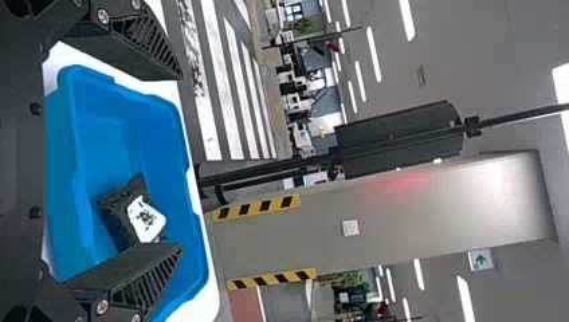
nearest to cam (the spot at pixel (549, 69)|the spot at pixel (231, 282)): The spot at pixel (549, 69).
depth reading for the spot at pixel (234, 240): 2.54 m.
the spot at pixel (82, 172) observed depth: 0.30 m.
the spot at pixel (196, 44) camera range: 3.03 m.
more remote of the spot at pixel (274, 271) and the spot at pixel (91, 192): The spot at pixel (274, 271).
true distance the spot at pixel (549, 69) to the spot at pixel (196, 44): 3.01 m.
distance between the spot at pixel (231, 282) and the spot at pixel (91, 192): 2.40 m.
